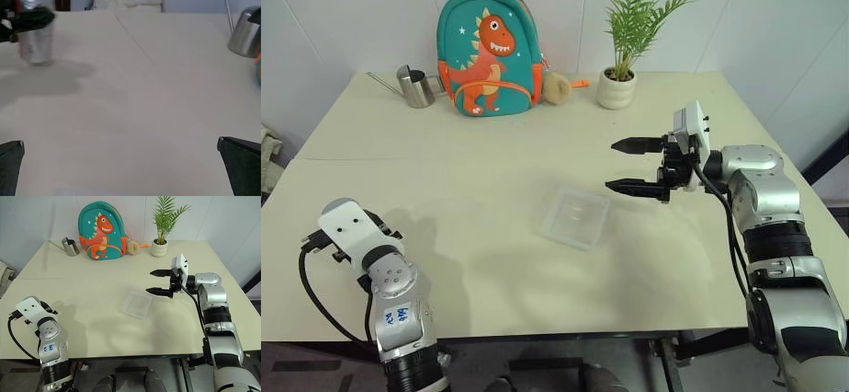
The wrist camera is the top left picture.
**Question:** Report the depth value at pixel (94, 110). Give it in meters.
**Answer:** approximately 0.402 meters

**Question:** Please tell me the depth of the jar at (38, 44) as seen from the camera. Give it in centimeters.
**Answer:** approximately 43.5 centimeters

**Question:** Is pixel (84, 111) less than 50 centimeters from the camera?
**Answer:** yes

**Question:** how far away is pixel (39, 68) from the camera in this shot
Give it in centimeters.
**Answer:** approximately 47.0 centimeters

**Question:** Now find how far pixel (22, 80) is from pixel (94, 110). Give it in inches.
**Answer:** approximately 5.0 inches

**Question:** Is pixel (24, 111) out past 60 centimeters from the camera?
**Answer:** no

